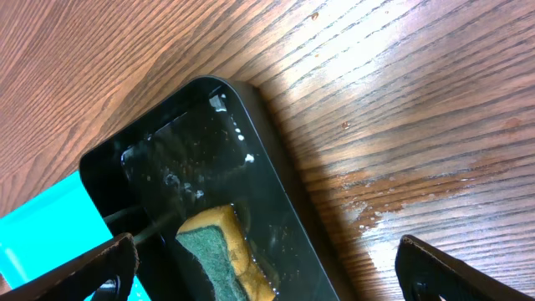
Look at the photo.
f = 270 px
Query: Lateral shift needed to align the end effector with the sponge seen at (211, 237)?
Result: Left 1.7 in.
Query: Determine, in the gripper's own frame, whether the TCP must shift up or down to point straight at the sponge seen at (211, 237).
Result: Down.
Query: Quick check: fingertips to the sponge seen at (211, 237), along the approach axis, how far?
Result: 3.6 in.
